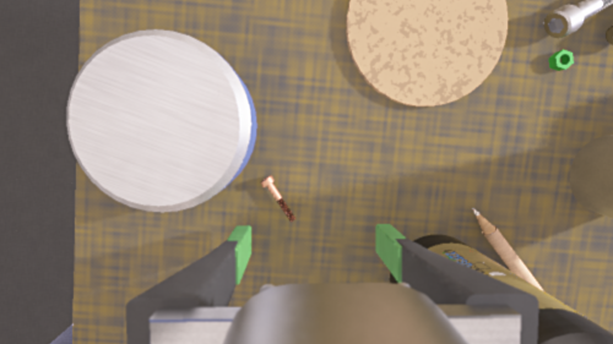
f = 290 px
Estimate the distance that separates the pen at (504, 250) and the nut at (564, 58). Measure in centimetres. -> 11.7
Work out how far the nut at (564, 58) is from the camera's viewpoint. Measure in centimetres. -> 17.1
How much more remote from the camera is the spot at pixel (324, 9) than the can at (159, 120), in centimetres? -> 3.2
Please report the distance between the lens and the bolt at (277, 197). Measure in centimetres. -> 16.6
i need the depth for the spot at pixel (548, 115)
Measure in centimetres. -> 17.6
